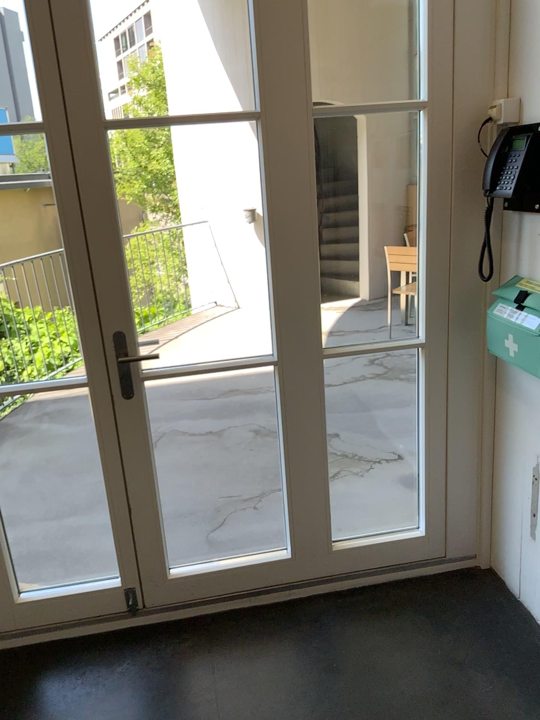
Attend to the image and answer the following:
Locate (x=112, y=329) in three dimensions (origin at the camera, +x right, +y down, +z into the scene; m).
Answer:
(-0.50, -0.07, 1.93)

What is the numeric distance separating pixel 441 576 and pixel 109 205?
1828 millimetres

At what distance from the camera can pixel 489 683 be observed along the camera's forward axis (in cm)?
184

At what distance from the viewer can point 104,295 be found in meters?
1.90

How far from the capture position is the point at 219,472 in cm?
320

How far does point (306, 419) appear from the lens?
212cm

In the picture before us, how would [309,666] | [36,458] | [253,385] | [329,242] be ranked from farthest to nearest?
[253,385]
[329,242]
[36,458]
[309,666]

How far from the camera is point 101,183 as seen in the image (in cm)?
183

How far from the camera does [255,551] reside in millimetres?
2502

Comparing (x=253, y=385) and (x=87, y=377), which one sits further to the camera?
(x=253, y=385)

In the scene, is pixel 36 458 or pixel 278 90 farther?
pixel 36 458

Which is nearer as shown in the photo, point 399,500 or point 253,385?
point 399,500

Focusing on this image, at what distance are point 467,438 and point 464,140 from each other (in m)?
1.05

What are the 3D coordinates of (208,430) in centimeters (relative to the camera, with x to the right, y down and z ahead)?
(-38, 49, 374)

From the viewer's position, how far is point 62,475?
120 inches

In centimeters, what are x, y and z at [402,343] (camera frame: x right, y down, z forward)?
(70, -5, 317)

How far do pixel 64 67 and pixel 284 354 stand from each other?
1079mm

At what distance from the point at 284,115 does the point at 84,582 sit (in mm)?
1895

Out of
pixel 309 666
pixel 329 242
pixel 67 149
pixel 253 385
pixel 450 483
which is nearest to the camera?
pixel 67 149

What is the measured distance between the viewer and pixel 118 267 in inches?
75.2

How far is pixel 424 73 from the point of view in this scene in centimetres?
189

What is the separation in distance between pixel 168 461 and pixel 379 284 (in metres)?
1.61

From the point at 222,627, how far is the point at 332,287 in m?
2.56
